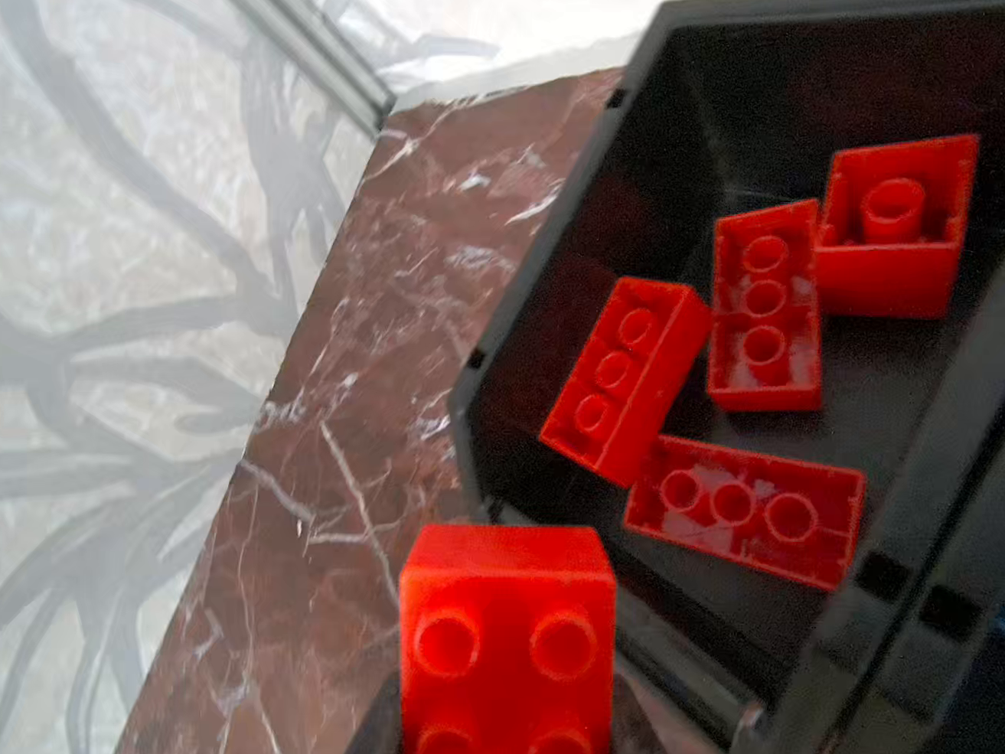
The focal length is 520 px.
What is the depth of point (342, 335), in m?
0.353
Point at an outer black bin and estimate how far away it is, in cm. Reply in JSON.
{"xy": [856, 66], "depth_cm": 14.0}
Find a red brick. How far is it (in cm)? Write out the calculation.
Location: (504, 655)
Edges: (401, 691), (611, 691)
Apparent size = 611 − 401 = 210 px
True size ≈ 3.1 cm
Depth = focal length × true size ÷ apparent size = 520 × 3.1 ÷ 210 = 7.7 cm
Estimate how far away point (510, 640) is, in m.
0.075
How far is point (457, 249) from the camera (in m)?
0.313
